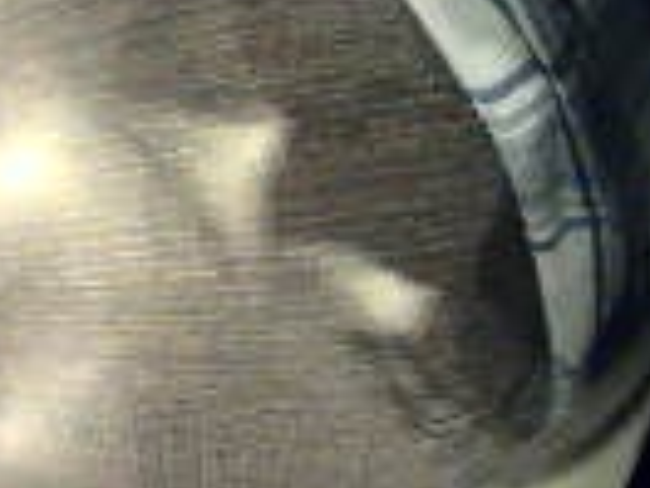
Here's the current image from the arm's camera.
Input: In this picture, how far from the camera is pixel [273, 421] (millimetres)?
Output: 93 millimetres
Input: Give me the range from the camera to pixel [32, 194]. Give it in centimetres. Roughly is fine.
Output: 6 centimetres
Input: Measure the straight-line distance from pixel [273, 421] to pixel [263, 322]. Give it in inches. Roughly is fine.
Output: 1 inch
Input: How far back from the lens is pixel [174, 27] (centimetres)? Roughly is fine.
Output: 5 centimetres
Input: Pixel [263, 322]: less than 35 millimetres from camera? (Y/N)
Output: N
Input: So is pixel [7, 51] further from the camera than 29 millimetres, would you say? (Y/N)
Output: Y
